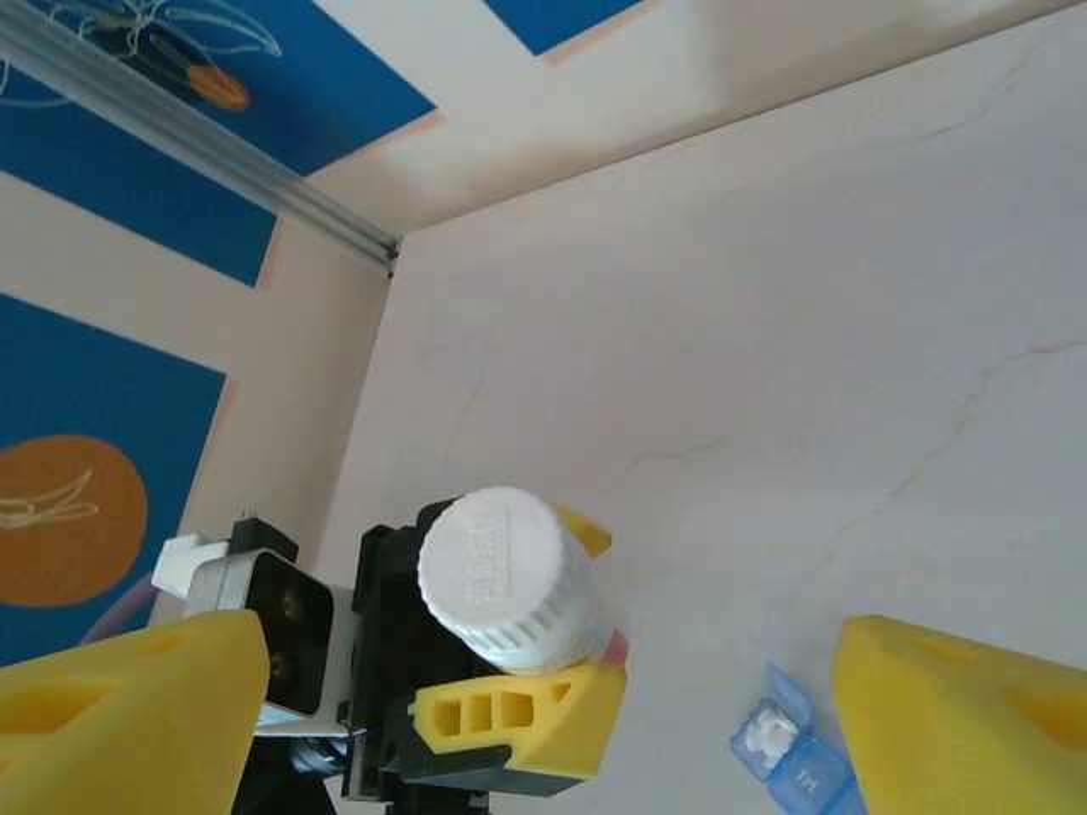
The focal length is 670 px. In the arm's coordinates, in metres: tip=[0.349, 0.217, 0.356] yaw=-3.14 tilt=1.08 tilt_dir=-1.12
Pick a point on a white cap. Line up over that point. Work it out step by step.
White cap: at (506, 581)
Spot straight below the gripper: (972, 706)
Gap right in the picture ≈ -0.052 m
Gap up in the picture ≈ 0.022 m
Picture right, in the arm's axes = (cos(yaw), sin(yaw)) = (cos(-3.14), sin(-3.14)) = (-1.000, -0.002)
Picture up, in the arm's axes = (-sin(yaw), cos(yaw)) = (0.002, -1.000)
Move = gap right × picture right + gap up × picture up = -0.052 × (-1.000, -0.002) + 0.022 × (0.002, -1.000) = (0.052, -0.022) m
Goal = tip + move = (0.349, 0.217) + (0.052, -0.022) = (0.401, 0.195) m
Length of the move = √(0.052² + (-0.022)²) = 0.056 m
Lined up already (within 0.02 m)? 0.056 ≥ 0.02, so no
